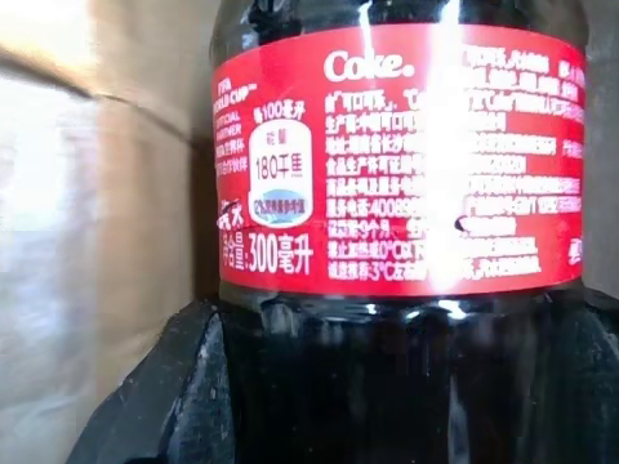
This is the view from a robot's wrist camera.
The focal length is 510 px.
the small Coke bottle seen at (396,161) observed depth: 7 centimetres
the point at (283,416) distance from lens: 7 centimetres
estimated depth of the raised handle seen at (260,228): not in frame
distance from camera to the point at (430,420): 7 centimetres
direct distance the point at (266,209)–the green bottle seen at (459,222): not in frame
